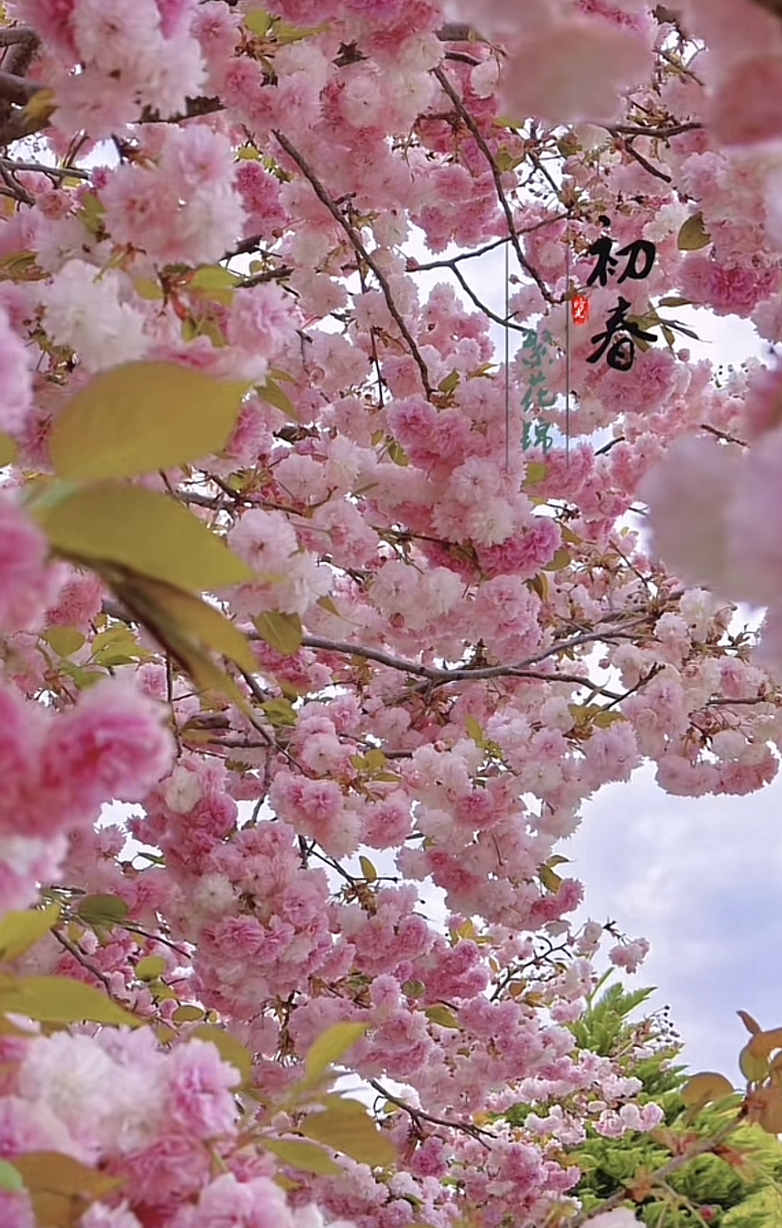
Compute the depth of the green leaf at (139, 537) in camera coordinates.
Approximately 73.2 cm.
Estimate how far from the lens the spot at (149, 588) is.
74.7 cm.
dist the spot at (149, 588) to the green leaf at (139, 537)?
Just about 2.3 cm.
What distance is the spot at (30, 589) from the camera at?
That's 70.9 cm.
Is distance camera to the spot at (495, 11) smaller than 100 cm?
yes
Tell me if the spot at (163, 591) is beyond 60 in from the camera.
no
